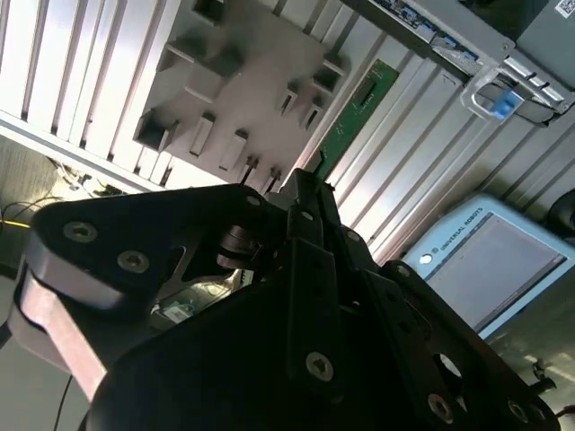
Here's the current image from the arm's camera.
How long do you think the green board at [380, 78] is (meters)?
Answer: Approximately 0.057 m.
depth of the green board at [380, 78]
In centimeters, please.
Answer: It's roughly 16.0 cm from the lens.
